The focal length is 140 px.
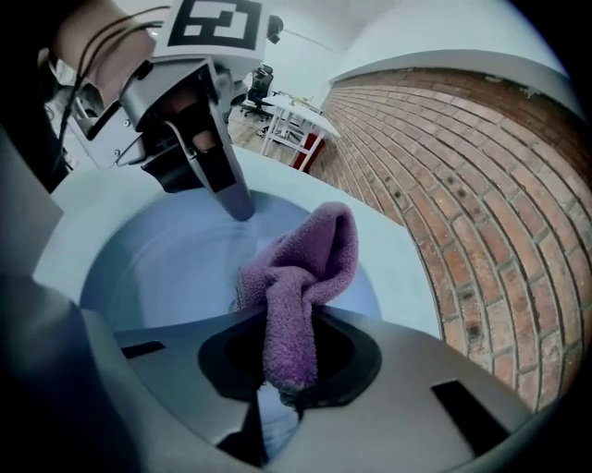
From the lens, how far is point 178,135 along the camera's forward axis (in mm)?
64

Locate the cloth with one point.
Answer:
[302,278]

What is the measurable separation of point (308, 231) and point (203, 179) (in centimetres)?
8.6

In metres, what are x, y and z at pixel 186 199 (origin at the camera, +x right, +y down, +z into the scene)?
(-0.094, -0.030, 0.102)

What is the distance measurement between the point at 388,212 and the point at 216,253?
586 mm

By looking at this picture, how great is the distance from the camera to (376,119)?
66.4cm

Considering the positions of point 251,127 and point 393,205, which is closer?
point 393,205

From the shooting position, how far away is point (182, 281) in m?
0.09

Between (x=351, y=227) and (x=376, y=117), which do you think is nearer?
(x=351, y=227)

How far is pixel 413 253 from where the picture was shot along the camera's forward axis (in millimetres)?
317

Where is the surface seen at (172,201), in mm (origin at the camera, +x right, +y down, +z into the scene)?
(-102, -27, 93)

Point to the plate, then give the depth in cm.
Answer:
[167, 268], 9.0 cm

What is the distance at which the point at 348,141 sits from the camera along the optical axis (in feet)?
3.10

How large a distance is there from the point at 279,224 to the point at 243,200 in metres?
0.05

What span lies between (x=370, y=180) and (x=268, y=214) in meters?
0.68

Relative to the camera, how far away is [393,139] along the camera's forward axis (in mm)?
524

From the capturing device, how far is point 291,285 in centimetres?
8.5

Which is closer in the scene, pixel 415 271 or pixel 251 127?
pixel 415 271

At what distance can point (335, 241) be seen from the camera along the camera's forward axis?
0.10 metres
